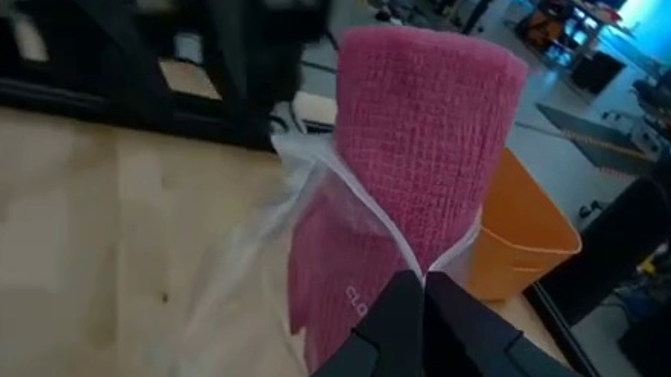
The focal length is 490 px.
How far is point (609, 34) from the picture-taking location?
494.9 centimetres

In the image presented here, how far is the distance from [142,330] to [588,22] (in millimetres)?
5744

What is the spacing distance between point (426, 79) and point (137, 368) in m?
0.36

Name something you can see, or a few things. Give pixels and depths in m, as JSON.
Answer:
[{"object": "roll", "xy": [423, 126], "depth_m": 0.115}]

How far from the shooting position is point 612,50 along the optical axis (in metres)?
4.91

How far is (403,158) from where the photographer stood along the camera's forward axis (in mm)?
117

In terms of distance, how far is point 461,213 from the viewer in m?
0.12

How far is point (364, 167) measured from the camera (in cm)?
12.0

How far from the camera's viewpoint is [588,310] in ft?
3.75

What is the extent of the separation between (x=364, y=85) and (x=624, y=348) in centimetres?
245.4

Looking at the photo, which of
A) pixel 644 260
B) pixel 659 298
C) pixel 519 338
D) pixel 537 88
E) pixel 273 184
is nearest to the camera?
pixel 519 338

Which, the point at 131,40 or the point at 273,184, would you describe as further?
the point at 273,184

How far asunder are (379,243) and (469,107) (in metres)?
0.04

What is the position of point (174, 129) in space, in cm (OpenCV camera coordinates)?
(-19.5, -7.1, 61.9)

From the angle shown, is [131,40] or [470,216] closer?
[470,216]

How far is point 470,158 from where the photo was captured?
11.3cm

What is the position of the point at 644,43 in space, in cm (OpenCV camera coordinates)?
(316.7, -149.1, 484.6)

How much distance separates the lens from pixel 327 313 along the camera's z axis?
129 mm
